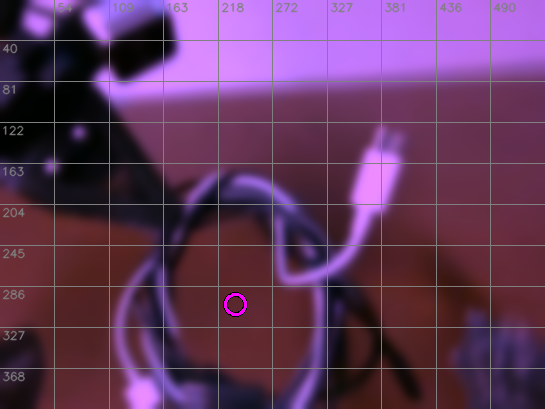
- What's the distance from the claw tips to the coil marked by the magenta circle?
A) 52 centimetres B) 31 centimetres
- B) 31 centimetres
